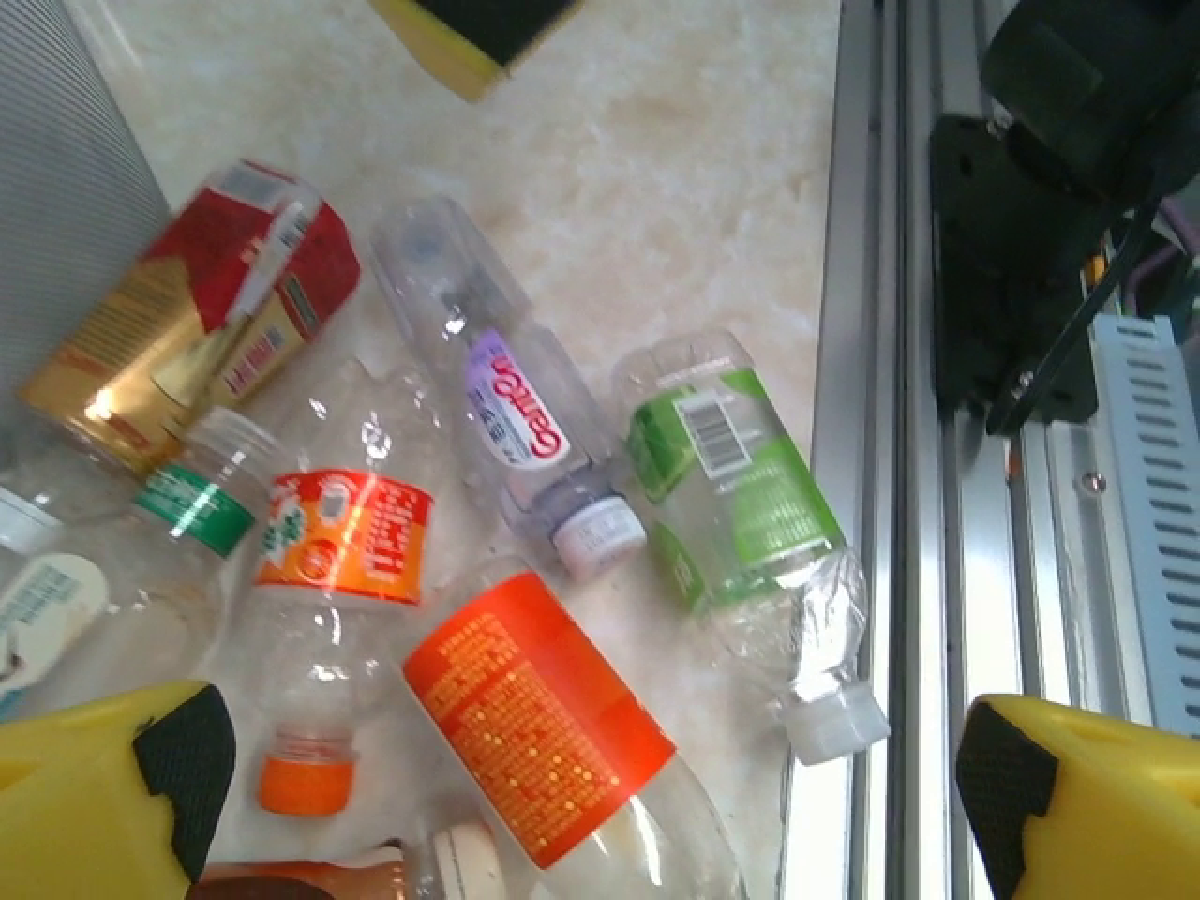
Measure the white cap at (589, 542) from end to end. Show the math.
Real span ≈ 3.2 cm
Edges: (561, 559), (635, 515)
Span in the image = sqrt((635 - 561)^2 + (559 - 515)^2) = 86 px
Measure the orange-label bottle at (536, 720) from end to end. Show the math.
Real span ≈ 7.4 cm
Edges: (454, 617), (612, 814)
Span in the image = sqrt((612 - 454)^2 + (814 - 617)^2) = 253 px
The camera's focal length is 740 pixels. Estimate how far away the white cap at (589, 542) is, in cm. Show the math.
Distance = focal length * real span / span in the image = 740 * 3.2 / 86 = 27.5 cm
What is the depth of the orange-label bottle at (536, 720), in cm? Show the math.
Distance = focal length * real span / span in the image = 740 * 7.4 / 253 = 21.6 cm
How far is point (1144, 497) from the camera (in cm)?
31.9
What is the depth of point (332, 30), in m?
0.466
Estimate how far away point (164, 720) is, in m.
0.081
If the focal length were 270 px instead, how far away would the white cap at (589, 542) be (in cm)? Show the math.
Distance = focal length * real span / span in the image = 270 * 3.2 / 86 = 10.0 cm
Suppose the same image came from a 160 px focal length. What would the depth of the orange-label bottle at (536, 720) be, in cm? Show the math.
Distance = focal length * real span / span in the image = 160 * 7.4 / 253 = 4.7 cm
